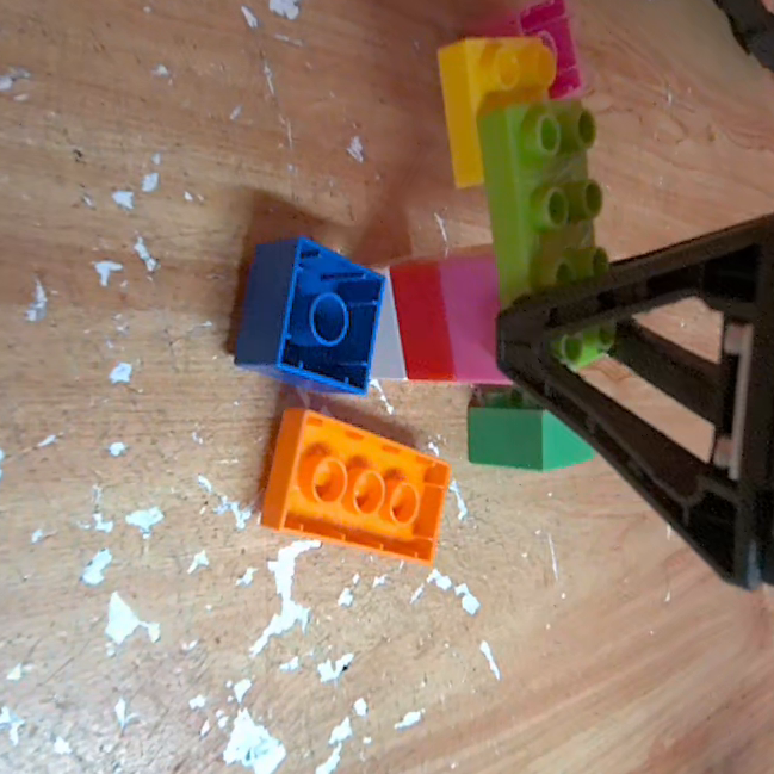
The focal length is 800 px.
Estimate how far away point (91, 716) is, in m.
0.192
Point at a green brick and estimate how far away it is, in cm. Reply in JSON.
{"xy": [546, 198], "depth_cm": 19.4}
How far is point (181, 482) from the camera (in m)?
0.206
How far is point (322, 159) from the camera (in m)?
0.234
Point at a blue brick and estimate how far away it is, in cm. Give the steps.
Position in the image: (316, 298)
Edges: (245, 302), (377, 324)
Span in the image = sqrt((377 - 245)^2 + (324 - 302)^2) = 134 px
Physical span: about 3.7 cm
Distance from the camera = focal length * physical span / span in the image = 800 * 3.7 / 134 = 22.1 cm
